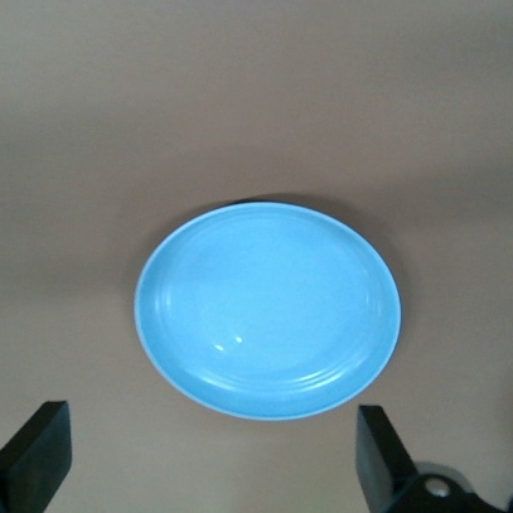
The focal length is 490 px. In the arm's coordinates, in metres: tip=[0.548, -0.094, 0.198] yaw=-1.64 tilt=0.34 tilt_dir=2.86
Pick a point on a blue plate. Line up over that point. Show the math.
Blue plate: pixel (267, 306)
Spot straight below the gripper: (251, 206)
Gap right in the image ≈ 0.012 m
Gap up in the image ≈ -0.089 m
Image right, in the arm's axes = (cos(yaw), sin(yaw)) = (cos(-1.64), sin(-1.64)) = (-0.069, -0.998)
Image up, in the arm's axes = (-sin(yaw), cos(yaw)) = (0.998, -0.069)
Move = gap right · image right + gap up · image up = 0.012 · (-0.069, -0.998) + (-0.089) · (0.998, -0.069) = (-0.090, -0.006) m
Goal = tip + move = (0.548, -0.094) + (-0.090, -0.006) = (0.458, -0.100) m
Length of the move = √((-0.090)² + (-0.006)²) = 0.090 m
Lined up already (within 0.02 m)? 0.090 ≥ 0.02, so no
